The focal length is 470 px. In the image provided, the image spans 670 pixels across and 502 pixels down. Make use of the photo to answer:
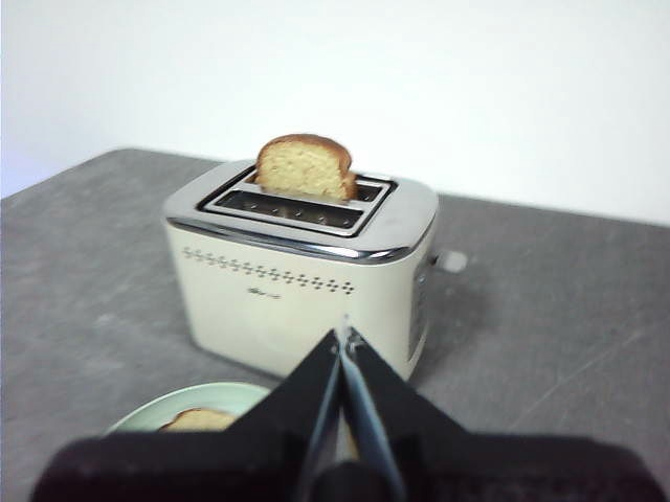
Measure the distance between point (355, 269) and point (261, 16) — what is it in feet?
2.023

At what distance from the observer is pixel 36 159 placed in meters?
1.161

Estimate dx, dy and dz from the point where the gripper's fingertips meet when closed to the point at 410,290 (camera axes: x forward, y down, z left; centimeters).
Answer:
(26.4, 0.9, -5.7)

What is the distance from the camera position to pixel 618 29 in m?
0.622

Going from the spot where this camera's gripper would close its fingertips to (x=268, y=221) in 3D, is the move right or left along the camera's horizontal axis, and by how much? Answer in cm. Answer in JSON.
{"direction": "left", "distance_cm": 6.4}

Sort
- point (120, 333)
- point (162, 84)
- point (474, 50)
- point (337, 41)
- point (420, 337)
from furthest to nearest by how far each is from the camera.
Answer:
point (162, 84) → point (337, 41) → point (474, 50) → point (120, 333) → point (420, 337)

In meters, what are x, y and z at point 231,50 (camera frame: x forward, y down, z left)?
(0.858, -0.360, 0.202)

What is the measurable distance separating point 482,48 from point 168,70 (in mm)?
597

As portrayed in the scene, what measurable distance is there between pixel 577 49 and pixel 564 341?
0.406 metres

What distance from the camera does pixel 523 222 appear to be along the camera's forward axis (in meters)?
0.743

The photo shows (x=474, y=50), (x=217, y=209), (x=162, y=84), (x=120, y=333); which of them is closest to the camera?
(x=217, y=209)

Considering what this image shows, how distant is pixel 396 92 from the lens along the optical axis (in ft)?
2.562

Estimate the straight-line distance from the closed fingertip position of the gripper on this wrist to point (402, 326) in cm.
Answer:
28.5

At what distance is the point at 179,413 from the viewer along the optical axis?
0.438 metres

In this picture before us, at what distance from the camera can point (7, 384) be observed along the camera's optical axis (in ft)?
1.612

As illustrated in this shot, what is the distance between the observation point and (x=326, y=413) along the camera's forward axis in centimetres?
9.5

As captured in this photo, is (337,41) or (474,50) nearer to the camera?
(474,50)

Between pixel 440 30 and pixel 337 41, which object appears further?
pixel 337 41

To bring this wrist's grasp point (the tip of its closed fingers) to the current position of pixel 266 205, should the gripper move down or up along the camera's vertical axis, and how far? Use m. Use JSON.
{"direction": "up", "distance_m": 0.066}

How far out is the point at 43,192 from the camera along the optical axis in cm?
89.4

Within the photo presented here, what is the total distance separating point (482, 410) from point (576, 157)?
0.460 metres

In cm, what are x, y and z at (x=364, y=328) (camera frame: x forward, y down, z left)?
(40.0, 6.8, -1.8)

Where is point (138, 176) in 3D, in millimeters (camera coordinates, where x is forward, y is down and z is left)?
(943, -146, 407)

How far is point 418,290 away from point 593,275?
333 millimetres

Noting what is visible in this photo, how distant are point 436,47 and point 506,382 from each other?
50.5 cm

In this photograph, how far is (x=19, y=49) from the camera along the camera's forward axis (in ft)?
3.438
